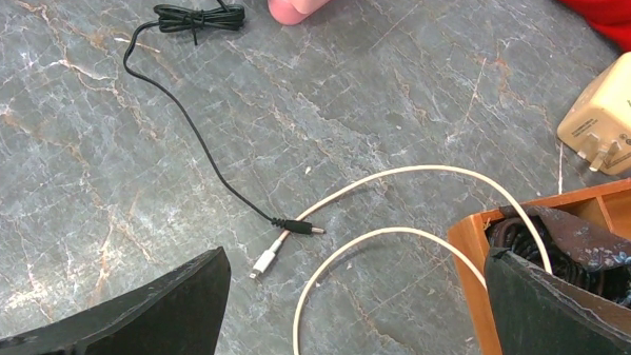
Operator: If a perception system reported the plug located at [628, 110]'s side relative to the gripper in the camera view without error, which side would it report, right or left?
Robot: right
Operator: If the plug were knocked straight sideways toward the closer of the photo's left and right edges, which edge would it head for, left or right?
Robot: right
